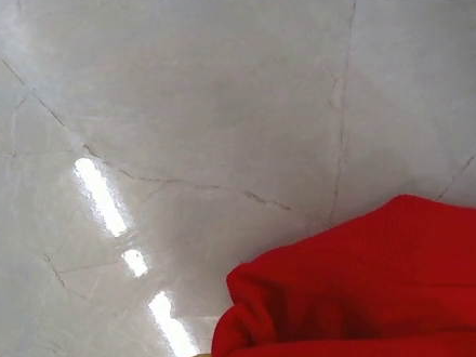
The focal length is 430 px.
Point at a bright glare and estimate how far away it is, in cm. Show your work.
Position in the image: (89, 173)
Opposite edges: (81, 158), (119, 234)
Apparent size = √((119 - 81)² + (234 - 158)²) = 85 px
Physical size ≈ 2.2 cm
Distance = focal length × physical size / apparent size = 430 × 2.2 / 85 = 11.1 cm
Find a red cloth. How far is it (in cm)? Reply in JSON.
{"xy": [425, 311], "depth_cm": 9.7}
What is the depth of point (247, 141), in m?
0.101
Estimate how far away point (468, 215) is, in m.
0.096
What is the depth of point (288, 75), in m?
0.097
